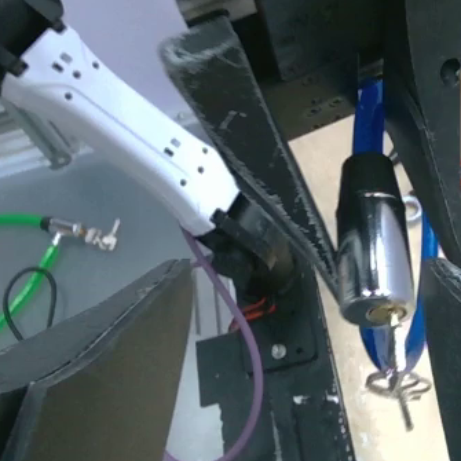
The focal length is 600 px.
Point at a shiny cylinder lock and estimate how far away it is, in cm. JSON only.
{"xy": [374, 271], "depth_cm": 18.6}
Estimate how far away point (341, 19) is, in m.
0.188
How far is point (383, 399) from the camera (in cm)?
52.9
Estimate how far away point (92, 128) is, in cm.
46.2
